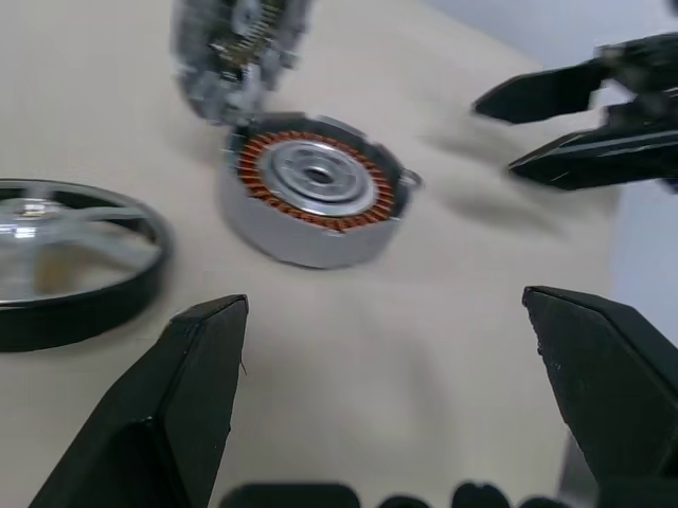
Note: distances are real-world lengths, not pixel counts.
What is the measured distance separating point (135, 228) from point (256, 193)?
0.05 m

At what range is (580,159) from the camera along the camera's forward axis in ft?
0.61

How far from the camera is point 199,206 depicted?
0.17 meters

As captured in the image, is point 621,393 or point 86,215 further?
point 86,215

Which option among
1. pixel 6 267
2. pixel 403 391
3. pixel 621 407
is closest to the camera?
pixel 621 407

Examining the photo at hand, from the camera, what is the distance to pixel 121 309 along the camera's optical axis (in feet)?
0.40

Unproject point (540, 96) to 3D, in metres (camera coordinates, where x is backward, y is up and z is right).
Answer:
(-0.250, 0.097, 0.121)

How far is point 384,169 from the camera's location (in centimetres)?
20.3

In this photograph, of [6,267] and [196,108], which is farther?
[196,108]

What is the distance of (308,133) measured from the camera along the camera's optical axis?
0.20 m

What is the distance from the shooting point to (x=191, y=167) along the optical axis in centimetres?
18.0

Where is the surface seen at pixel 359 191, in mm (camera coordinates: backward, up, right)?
(-185, 29, 9)

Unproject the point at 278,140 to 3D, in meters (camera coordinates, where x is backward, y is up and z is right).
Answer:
(-0.192, 0.054, -0.029)

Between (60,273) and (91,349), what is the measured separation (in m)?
0.02

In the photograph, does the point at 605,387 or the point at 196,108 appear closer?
the point at 605,387

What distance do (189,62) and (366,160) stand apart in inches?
3.61

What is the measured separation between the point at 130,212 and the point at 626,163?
0.21 meters

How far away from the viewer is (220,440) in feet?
0.26

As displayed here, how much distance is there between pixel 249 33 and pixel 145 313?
0.11m

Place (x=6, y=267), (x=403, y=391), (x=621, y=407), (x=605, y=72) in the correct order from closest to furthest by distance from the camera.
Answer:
(x=621, y=407), (x=6, y=267), (x=403, y=391), (x=605, y=72)

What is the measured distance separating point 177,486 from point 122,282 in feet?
0.24

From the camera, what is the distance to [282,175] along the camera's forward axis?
0.17m

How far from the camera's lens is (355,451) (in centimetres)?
13.0
